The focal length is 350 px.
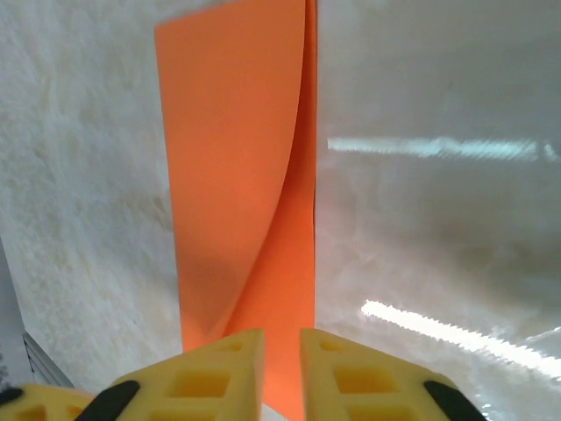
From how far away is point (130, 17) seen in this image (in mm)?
182

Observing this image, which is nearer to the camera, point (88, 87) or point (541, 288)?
point (541, 288)

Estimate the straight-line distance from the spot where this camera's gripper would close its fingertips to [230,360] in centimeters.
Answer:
2.5

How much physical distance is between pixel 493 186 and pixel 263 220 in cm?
8.9

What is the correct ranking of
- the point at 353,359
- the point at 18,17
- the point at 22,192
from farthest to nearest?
the point at 22,192 → the point at 18,17 → the point at 353,359

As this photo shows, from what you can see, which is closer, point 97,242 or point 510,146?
point 510,146

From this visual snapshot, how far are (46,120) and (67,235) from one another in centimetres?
10.6

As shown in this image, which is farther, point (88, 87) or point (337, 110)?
point (88, 87)

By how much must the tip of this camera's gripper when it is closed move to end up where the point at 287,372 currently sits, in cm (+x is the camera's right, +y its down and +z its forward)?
(0.3, 4.0, 6.9)

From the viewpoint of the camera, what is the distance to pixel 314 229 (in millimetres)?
136

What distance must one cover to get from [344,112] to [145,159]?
0.135 metres

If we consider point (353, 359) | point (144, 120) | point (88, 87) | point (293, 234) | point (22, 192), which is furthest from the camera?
point (22, 192)

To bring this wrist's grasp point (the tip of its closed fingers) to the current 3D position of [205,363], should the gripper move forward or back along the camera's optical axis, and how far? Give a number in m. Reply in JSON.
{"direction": "back", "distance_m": 0.022}

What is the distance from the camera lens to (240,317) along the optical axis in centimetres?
17.7

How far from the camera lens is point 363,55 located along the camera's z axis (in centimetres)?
10.8

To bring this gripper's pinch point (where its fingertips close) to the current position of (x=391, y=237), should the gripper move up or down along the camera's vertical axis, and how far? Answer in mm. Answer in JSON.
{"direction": "up", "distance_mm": 28}

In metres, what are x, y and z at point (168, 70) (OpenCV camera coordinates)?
(-0.056, -0.072, 0.171)

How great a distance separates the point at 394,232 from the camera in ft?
0.377

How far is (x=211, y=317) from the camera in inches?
7.71

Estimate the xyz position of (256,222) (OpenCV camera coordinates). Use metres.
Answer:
(-0.011, 0.004, 0.155)

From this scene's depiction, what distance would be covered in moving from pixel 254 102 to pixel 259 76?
0.033 ft

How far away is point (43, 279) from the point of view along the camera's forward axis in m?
0.424

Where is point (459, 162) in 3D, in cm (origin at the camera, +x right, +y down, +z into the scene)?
(5.1, -1.5, 9.7)

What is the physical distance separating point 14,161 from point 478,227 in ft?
1.528

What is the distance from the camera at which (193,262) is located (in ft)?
0.642

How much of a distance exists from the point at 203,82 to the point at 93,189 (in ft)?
0.514

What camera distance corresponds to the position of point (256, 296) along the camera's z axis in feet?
0.546
